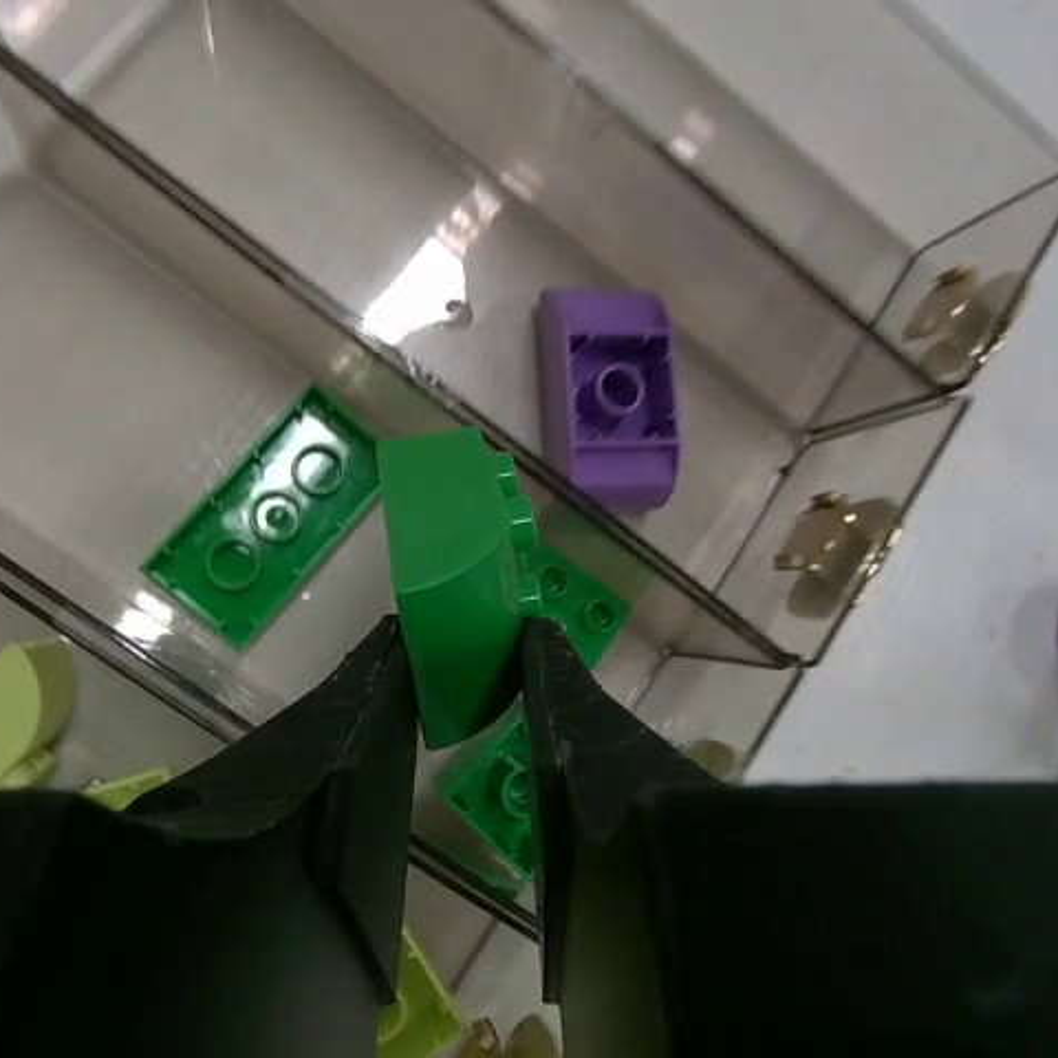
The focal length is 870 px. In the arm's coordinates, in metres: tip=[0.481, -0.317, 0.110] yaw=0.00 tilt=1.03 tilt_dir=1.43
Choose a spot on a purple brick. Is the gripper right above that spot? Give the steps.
Purple brick: pixel (607, 340)
Going straight down, the gripper lands at: (468, 635)
Error right in the picture ≈ 0.049 m
Error up in the picture ≈ 0.079 m
Picture right, in the arm's axes = (cos(yaw), sin(yaw)) = (cos(0.00), sin(0.00)) = (1.000, 0.000)
Picture up, in the arm's axes = (-sin(yaw), cos(yaw)) = (0.000, 1.000)
Move = error right · picture right + error up · picture up = 0.049 · (1.000, 0.000) + 0.079 · (0.000, 1.000) = (0.049, 0.079) m
New position = tip + move = (0.481, -0.317) + (0.049, 0.079) = (0.530, -0.238) m
Distance to move = √(0.049² + 0.079²) = 0.093 m
Lined up (within 0.02 m)? 0.093 ≥ 0.02, so no
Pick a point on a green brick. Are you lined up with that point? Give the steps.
Green brick: pixel (267, 527)
Going straight down, the gripper lands at: (468, 635)
Error right in the picture ≈ -0.038 m
Error up in the picture ≈ 0.028 m
Picture right, in the arm's axes = (cos(yaw), sin(yaw)) = (cos(0.00), sin(0.00)) = (1.000, 0.000)
Picture up, in the arm's axes = (-sin(yaw), cos(yaw)) = (0.000, 1.000)
Move = error right · picture right + error up · picture up = -0.038 · (1.000, 0.000) + 0.028 · (0.000, 1.000) = (-0.038, 0.028) m
New position = tip + move = (0.481, -0.317) + (-0.038, 0.028) = (0.443, -0.289) m
Distance to move = √((-0.038)² + 0.028²) = 0.047 m
Lined up (within 0.02 m)? 0.047 ≥ 0.02, so no
